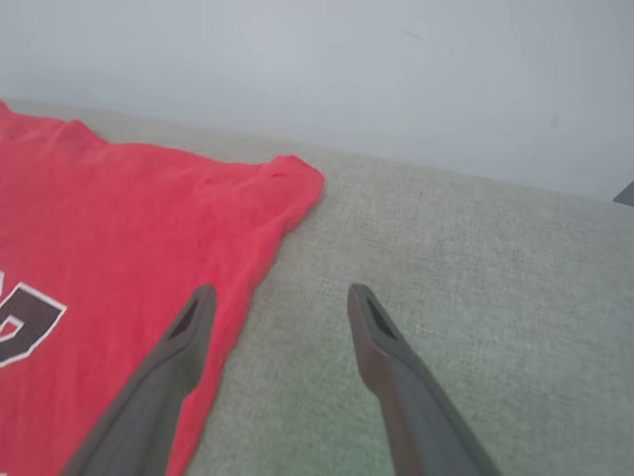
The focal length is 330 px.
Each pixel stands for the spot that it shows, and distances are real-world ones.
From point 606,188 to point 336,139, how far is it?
1.001ft

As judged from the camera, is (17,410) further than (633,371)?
No

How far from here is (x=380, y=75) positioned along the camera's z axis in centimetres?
33.6

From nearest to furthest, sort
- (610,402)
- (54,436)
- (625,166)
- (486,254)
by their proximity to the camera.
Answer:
(54,436)
(610,402)
(486,254)
(625,166)

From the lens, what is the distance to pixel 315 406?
0.544ft

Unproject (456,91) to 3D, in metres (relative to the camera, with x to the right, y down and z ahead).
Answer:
(0.136, -0.144, 0.336)

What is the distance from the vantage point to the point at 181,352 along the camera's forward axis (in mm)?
80

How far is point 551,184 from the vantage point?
15.81 inches

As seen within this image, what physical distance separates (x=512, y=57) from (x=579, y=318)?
0.228 m

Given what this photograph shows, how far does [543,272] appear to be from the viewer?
0.711ft

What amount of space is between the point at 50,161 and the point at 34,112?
144 mm

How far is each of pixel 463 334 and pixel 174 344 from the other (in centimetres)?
16.4

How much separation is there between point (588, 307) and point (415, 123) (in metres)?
0.242

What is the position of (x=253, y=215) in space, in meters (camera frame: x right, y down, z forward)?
(-0.045, -0.016, 0.224)

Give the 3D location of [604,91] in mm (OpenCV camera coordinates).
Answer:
(254, -130, 308)

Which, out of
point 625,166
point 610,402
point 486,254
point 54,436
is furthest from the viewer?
point 625,166

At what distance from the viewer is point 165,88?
402mm

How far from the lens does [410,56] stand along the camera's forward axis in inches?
12.46

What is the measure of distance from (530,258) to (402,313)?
95 mm

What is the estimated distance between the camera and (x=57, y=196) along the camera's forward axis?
0.235 metres

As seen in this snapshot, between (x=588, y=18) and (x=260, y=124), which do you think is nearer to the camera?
(x=588, y=18)

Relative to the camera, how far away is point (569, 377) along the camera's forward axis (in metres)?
0.183

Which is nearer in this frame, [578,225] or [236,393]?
[236,393]
